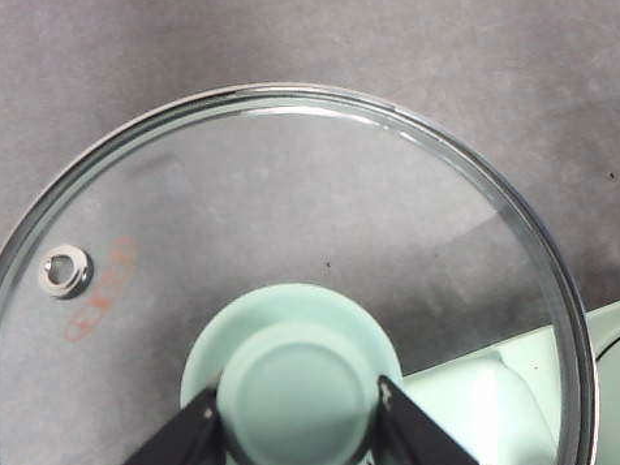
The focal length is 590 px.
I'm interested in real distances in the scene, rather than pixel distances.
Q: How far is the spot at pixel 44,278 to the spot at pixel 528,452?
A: about 25.0cm
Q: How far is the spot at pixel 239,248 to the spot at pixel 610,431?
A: about 23.9cm
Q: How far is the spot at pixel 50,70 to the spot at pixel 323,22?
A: about 20.3cm
